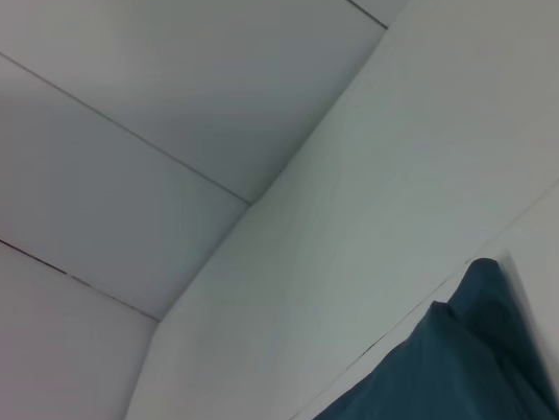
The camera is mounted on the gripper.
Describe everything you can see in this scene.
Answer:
A plain, pale grey-white surface fills most of the tilted view, with large panels separated by thin dark seams on the left. In the lower right corner there is a dark blue-teal item that looks like folded fabric. Nothing else is clearly visible.
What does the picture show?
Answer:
It shows pale, plain panels and surfaces seen at a slant, with a dark teal, cloth-like item at the lower right.
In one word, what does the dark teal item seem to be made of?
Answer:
Fabric
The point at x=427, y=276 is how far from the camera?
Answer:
about 489 millimetres
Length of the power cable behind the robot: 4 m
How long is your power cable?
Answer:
The power cable is 4 m long.
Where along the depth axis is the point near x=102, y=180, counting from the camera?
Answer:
about 1122 millimetres
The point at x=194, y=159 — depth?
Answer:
about 1097 millimetres
